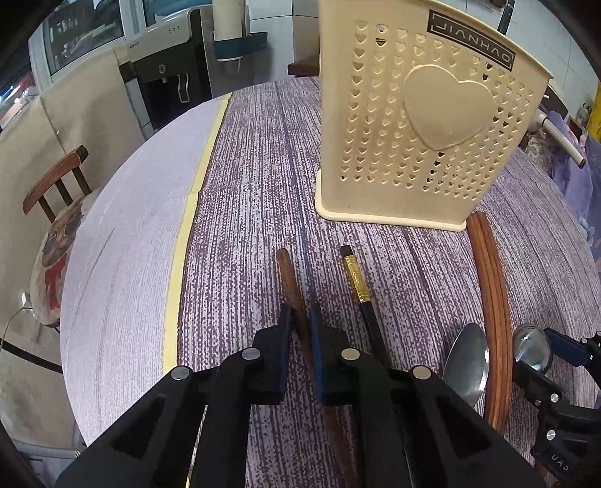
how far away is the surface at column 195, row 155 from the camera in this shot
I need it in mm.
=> About 224 mm
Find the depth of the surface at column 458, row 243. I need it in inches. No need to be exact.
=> About 6 in
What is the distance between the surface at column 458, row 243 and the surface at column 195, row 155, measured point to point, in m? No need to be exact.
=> About 0.28 m
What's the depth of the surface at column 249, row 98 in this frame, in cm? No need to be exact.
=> About 31 cm
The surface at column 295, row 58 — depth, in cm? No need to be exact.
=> About 56 cm
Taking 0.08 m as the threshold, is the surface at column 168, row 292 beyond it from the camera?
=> Yes
